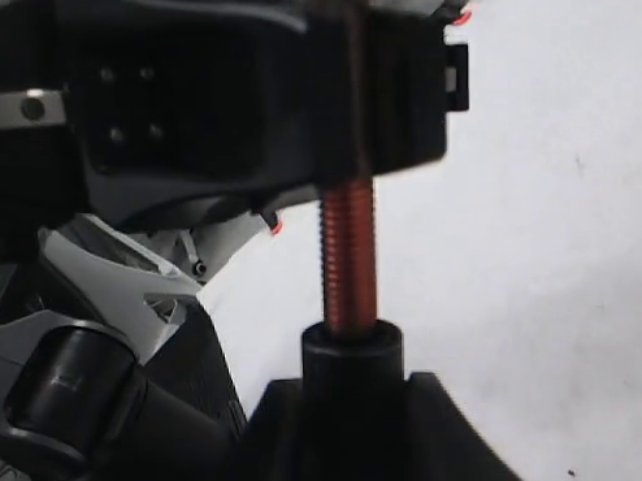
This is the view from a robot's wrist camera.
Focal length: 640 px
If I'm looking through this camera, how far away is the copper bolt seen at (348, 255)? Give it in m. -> 0.101 meters
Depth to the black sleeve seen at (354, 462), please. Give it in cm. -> 10.3 centimeters
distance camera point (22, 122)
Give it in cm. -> 15.1 centimeters
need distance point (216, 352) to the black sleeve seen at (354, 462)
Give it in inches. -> 21.1 inches
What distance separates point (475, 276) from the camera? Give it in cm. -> 43.7 centimeters
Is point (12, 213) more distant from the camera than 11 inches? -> no
